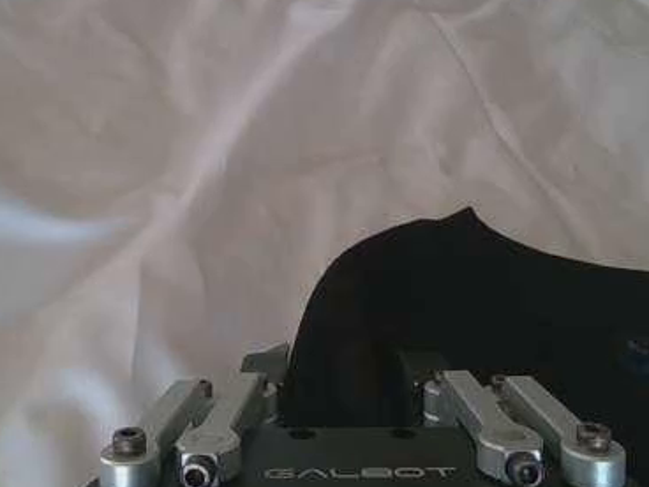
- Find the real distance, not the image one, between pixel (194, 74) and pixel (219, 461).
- 0.332 metres.
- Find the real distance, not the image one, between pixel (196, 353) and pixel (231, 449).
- 0.102 metres.
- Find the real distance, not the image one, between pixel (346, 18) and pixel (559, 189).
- 0.226 metres.
